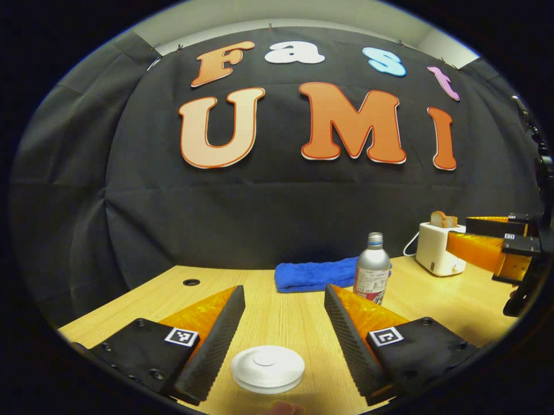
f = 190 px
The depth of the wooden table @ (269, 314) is 337 millimeters.
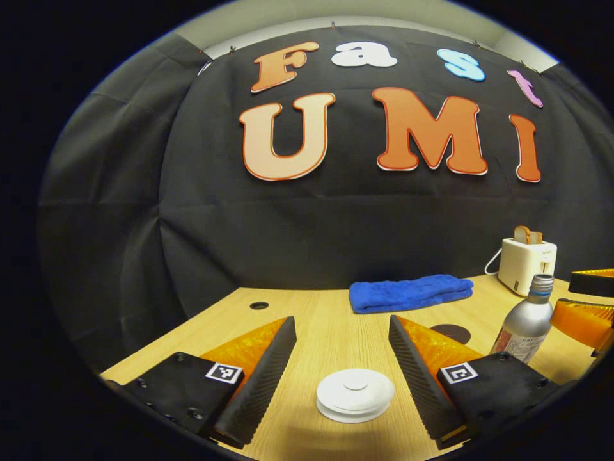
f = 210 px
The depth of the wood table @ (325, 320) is 442 millimeters.
